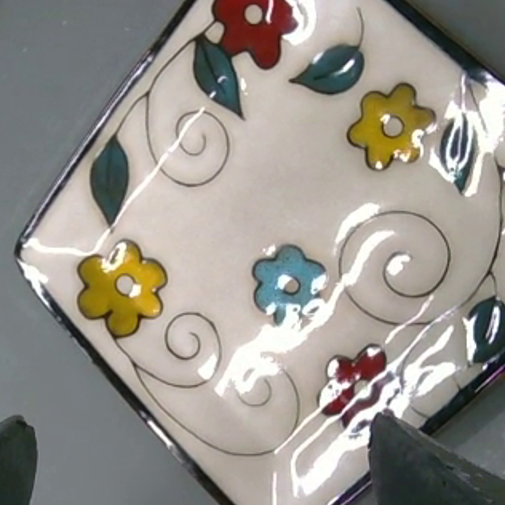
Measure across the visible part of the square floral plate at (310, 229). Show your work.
True size ≈ 21.1 cm
Edges: (120, 387), (474, 61)
Size in the image = √((474 − 120)² + (387 − 61)²) = 481 px
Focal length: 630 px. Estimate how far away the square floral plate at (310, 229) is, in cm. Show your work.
Distance = focal length × true size ÷ size in the image = 630 × 21.1 ÷ 481 = 27.6 cm
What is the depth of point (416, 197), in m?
0.261
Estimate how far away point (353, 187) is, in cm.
27.1
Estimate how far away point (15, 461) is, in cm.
13.2
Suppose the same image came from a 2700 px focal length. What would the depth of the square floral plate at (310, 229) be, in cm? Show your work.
Distance = focal length × true size ÷ size in the image = 2700 × 21.1 ÷ 481 = 118.4 cm
